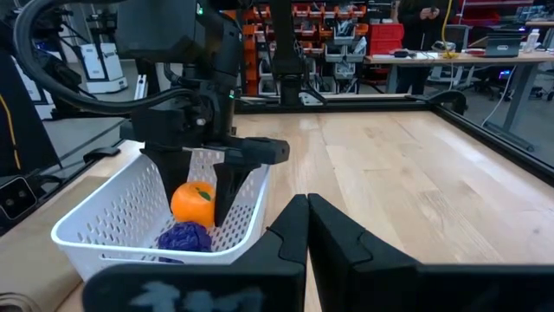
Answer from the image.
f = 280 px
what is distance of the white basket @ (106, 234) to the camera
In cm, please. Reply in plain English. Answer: Looking through the camera, the white basket @ (106, 234) is about 25.4 cm away.
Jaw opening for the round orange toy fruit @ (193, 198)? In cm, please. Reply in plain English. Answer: Width-wise, the round orange toy fruit @ (193, 198) comes in at 4.6 cm.
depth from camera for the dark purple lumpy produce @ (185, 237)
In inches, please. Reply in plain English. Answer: Relative to the camera, the dark purple lumpy produce @ (185, 237) sits at a depth of 10.2 in.
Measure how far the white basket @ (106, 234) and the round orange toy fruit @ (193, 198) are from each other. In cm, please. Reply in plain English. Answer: The 3D distance between the white basket @ (106, 234) and the round orange toy fruit @ (193, 198) comes to 8.3 cm.
